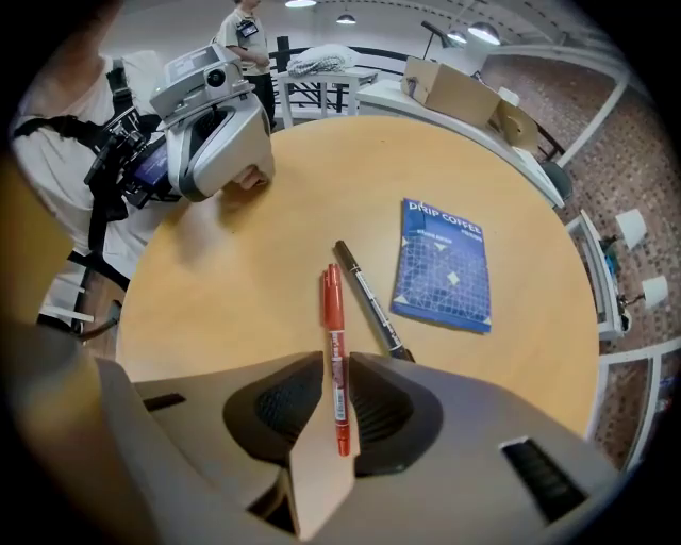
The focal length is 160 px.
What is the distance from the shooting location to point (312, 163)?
192mm

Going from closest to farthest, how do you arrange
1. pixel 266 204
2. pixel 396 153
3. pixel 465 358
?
pixel 465 358
pixel 266 204
pixel 396 153

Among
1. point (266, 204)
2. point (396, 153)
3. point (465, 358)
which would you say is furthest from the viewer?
point (396, 153)

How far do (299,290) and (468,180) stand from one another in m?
0.30

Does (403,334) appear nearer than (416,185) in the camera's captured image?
Yes

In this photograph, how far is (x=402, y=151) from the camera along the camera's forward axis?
20.8 cm

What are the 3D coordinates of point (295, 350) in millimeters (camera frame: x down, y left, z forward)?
(74, 39, 133)

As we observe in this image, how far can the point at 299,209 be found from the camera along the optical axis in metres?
0.17

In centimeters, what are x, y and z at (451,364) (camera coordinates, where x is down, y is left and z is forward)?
(9.8, -11.5, 12.9)

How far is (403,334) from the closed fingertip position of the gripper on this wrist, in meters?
0.07

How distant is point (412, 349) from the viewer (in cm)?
12.5

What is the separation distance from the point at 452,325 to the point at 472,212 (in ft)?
0.52

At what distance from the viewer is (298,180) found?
0.596 ft

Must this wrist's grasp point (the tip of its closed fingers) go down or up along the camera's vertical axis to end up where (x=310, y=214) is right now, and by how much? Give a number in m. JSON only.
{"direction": "up", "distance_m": 0.111}

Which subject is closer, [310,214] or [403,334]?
[403,334]

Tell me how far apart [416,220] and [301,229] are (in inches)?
4.76

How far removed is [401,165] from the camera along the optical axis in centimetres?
19.6

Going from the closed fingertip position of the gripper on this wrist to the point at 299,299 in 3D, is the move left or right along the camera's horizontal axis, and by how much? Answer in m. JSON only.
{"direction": "left", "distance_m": 0.028}

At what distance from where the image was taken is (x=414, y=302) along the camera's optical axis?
132mm

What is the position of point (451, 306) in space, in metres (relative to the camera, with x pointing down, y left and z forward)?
(0.035, -0.106, 0.130)

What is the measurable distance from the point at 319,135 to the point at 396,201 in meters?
0.18

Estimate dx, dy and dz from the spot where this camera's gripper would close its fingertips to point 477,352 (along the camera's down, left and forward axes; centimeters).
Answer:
(3.2, -14.6, 1.3)

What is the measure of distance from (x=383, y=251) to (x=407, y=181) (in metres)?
0.11

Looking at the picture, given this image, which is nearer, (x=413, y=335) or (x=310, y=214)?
(x=413, y=335)

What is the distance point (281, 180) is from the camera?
0.596ft

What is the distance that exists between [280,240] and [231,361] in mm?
129

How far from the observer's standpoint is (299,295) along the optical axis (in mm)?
139
